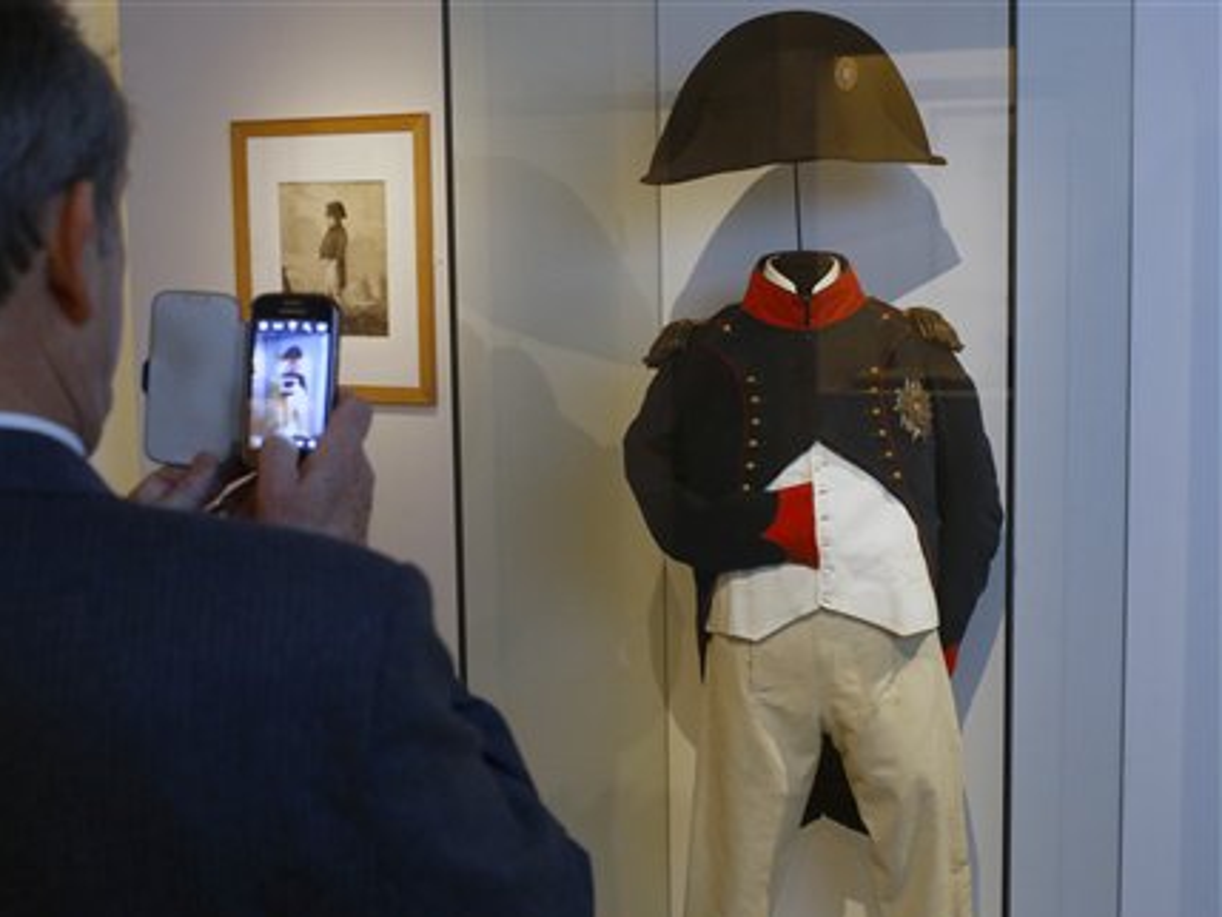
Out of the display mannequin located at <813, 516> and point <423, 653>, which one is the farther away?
The display mannequin located at <813, 516>

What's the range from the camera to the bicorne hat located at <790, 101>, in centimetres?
About 360.4 centimetres

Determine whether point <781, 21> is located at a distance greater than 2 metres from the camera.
Yes

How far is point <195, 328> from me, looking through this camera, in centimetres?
About 298.7 centimetres

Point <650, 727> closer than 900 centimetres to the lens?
Yes

